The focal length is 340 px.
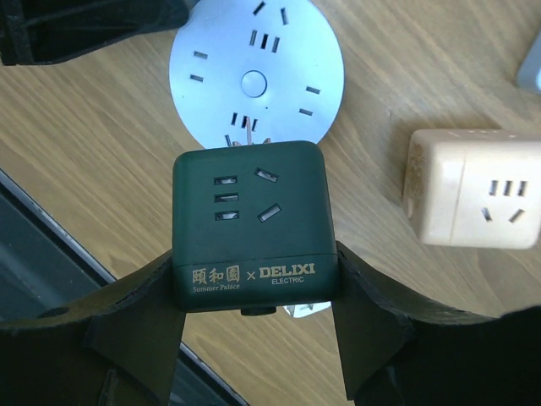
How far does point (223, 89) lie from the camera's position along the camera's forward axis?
0.629 feet

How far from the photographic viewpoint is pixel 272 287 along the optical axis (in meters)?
0.110

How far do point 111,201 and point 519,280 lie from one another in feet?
1.037

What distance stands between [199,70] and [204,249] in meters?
0.121

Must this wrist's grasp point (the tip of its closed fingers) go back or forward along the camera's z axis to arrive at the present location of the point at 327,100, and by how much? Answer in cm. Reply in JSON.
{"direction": "forward", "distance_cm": 3.9}

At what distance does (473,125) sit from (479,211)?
68mm

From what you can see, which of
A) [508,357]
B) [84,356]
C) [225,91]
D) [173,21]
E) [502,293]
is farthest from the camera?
[502,293]

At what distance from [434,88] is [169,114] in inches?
6.93

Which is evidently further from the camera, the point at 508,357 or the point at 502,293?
the point at 502,293

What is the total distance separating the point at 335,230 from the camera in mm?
246

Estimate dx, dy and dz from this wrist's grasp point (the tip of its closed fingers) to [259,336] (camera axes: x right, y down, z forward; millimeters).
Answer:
(-6, 97, 147)

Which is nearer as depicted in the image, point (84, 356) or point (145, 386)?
point (84, 356)

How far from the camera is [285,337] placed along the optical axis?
29.2cm

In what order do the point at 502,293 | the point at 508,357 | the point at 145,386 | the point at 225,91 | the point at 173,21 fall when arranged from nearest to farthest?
the point at 508,357 < the point at 145,386 < the point at 173,21 < the point at 225,91 < the point at 502,293

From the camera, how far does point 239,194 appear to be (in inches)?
4.61

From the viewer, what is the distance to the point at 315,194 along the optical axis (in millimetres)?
118

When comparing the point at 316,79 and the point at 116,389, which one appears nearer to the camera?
the point at 116,389

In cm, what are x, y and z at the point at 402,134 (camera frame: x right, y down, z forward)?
(8.4, -4.5, 21.4)

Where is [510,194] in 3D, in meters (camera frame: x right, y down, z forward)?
(0.116, -0.006, 0.161)

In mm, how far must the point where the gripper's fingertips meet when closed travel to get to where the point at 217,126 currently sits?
88

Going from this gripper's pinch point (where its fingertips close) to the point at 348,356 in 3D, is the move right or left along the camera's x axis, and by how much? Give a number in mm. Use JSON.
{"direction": "right", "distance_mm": 30}

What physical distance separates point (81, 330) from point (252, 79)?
0.158m

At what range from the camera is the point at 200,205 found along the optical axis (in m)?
0.116

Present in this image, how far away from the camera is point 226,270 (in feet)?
0.365

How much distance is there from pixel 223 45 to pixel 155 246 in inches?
6.79

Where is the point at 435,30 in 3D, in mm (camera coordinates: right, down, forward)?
(94, -101, 191)

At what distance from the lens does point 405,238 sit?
239 mm
